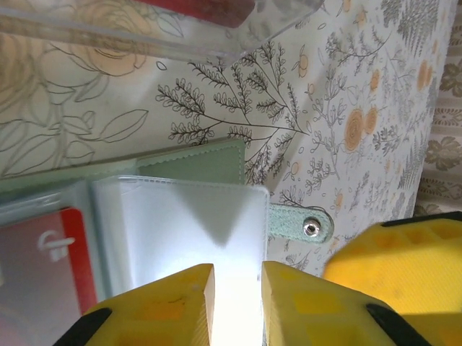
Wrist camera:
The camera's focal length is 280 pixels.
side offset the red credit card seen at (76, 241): Left by 5 cm.
